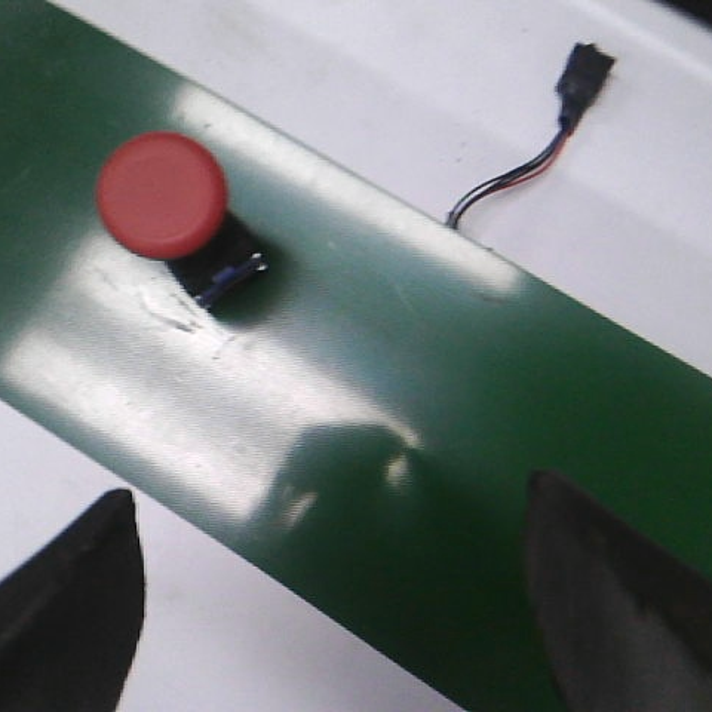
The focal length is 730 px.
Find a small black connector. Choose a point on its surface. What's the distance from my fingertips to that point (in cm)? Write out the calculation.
Where the fingertips would meet: at (343, 539), depth ≈ 11.7 cm
Small black connector: at (582, 82), depth ≈ 34.6 cm
Ahead = object depth - fingertip depth = 34.6 - 11.7 = 22.9 cm
Right of the fingertips ≈ 11.8 cm
Down from the fingertips ≈ -15.2 cm
Total distance = √(ahead² + right² + down²) = √(22.9² + 11.8² + (-15.2)²) = 29.9 cm
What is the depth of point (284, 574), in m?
0.264
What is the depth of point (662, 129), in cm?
35.3
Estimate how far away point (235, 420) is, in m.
0.271
